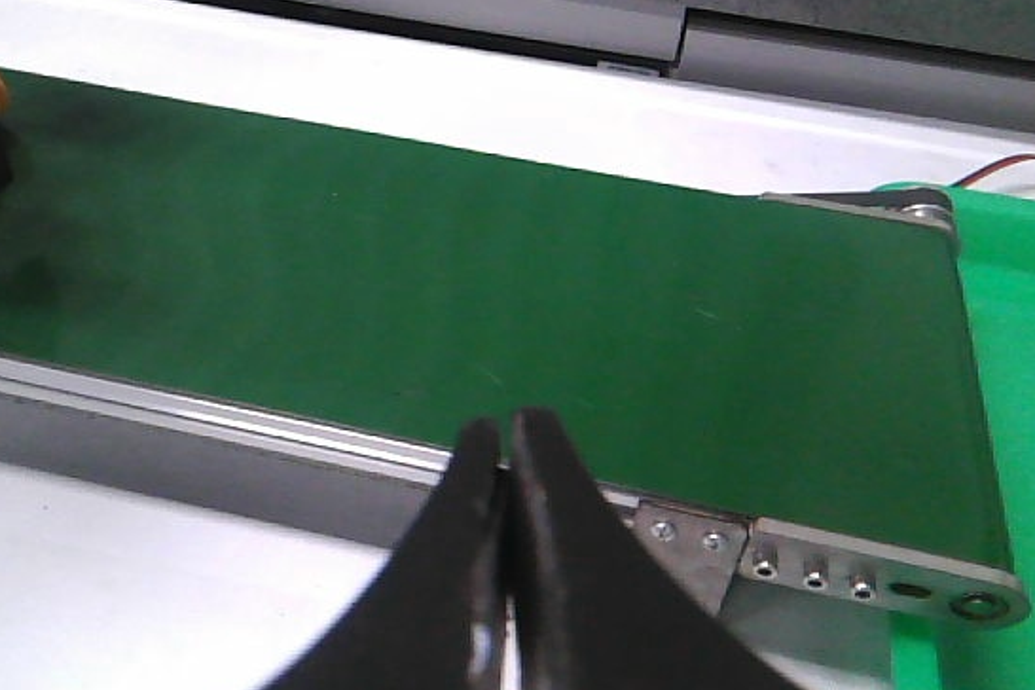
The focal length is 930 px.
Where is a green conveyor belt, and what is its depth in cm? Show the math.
Location: (747, 357)
Edge pixels: (5, 195), (979, 400)
Apparent size = √((979 − 5)² + (400 − 195)²) = 995 px
Real size ≈ 36.5 cm
Distance from the camera = focal length × real size ÷ apparent size = 930 × 36.5 ÷ 995 = 34.1 cm
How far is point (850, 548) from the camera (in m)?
0.274
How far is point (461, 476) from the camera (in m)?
0.095
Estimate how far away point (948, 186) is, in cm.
46.3
